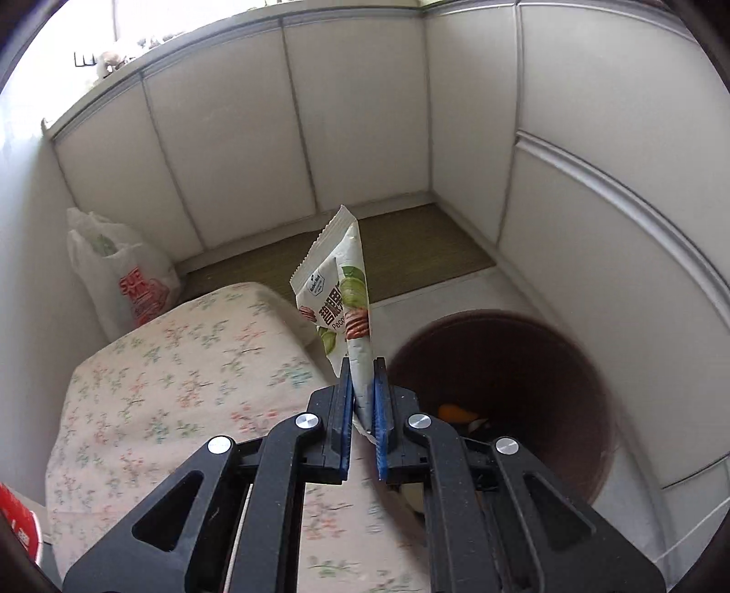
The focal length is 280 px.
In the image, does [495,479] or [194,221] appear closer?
[495,479]

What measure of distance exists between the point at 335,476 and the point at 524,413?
389 mm

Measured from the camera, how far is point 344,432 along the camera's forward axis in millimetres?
74

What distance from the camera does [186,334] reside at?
358 mm

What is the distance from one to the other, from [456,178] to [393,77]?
361 millimetres

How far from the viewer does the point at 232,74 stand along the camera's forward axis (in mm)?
496

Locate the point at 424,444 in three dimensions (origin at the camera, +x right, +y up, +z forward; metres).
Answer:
(0.016, -0.039, 0.067)

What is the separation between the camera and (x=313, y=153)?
2.423 ft

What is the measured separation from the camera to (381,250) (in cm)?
85.3

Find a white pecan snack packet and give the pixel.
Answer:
(340, 301)

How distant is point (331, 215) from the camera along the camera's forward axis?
0.92 meters

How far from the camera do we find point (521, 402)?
0.34 meters

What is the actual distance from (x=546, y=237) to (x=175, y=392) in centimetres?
69.5

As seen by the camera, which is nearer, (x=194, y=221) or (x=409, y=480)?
(x=409, y=480)

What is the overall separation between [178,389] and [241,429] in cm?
11.9

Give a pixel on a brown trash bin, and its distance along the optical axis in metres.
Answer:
(539,361), 0.288 metres

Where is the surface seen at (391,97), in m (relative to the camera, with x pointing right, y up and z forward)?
(0.077, 0.587, 0.672)

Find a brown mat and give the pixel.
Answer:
[369, 256]

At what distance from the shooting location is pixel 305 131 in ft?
2.24

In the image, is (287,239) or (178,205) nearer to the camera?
(178,205)
